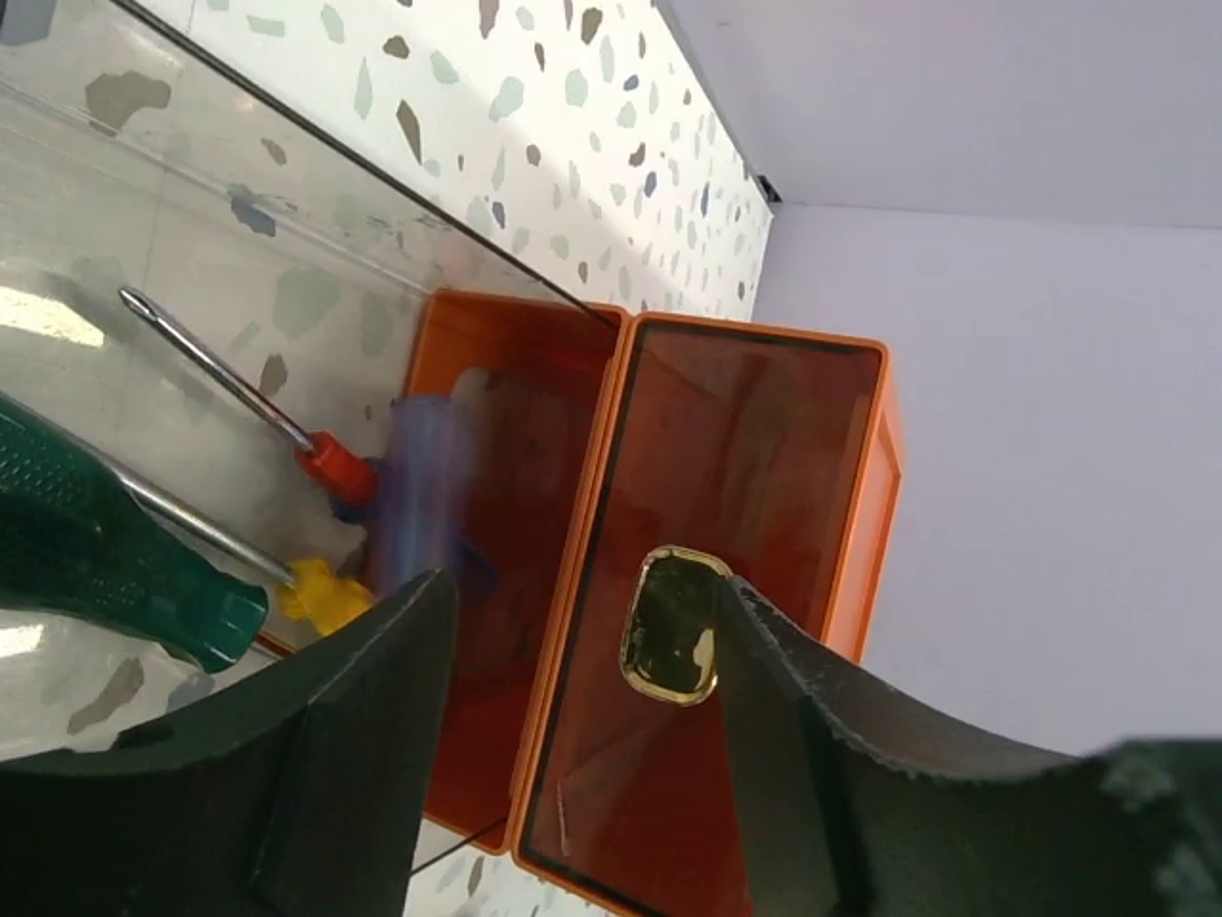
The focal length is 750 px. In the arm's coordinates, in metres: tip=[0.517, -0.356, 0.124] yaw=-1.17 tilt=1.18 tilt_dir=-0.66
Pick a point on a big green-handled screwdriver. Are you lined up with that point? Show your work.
Big green-handled screwdriver: at (83, 553)
Spot straight below the gripper: (212, 493)
Offset right in the picture: about -0.047 m
Offset up in the picture: about 0.014 m (measured in the arm's xy plane; from this camera angle, the point appears below the landing spot)
Picture right, in the arm's axes = (cos(yaw), sin(yaw)) = (cos(-1.17), sin(-1.17)) = (0.390, -0.921)
Picture up, in the arm's axes = (-sin(yaw), cos(yaw)) = (0.921, 0.390)
Move = offset right * picture right + offset up * picture up = -0.047 * (0.390, -0.921) + 0.014 * (0.921, 0.390) = (-0.005, 0.049) m
Goal = tip + move = (0.517, -0.356) + (-0.005, 0.049) = (0.512, -0.307) m
Distance to move = sqrt((-0.005)^2 + 0.049^2) = 0.049 m
Lined up (within 0.02 m)? 0.049 >= 0.02, so no
